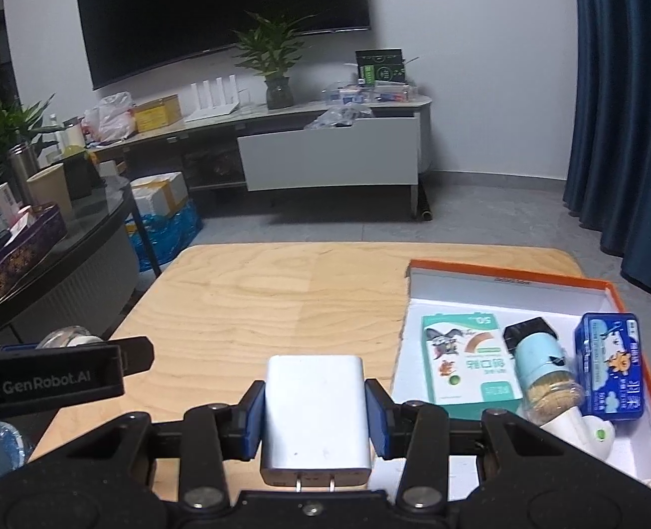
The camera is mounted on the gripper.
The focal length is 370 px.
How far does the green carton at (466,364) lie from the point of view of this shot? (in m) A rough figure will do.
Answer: 0.27 m.
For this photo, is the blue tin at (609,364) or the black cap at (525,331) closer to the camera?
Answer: The blue tin.
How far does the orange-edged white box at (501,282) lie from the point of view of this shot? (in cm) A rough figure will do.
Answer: 35 cm.
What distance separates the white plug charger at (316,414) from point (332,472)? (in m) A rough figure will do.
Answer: 0.02 m.
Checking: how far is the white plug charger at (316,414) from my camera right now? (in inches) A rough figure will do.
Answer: 4 in.
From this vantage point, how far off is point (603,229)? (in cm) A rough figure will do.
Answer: 110 cm.
